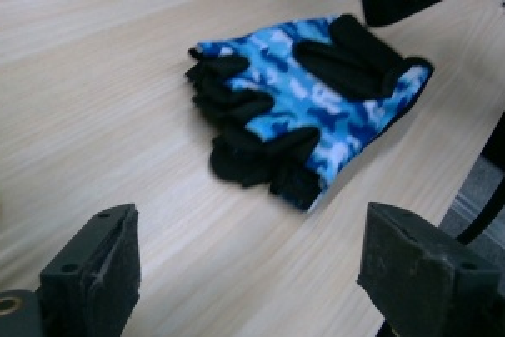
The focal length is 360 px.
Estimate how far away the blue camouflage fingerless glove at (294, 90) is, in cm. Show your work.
Real span ≈ 8.1 cm
Edges: (241, 37), (357, 153)
Apparent span = √((357 - 241)² + (153 - 37)²) = 164 px
Distance from the camera = focal length · real span / apparent span = 360 · 8.1 / 164 = 17.8 cm
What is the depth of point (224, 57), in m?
0.169
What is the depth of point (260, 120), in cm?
15.5
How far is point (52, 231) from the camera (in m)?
0.126
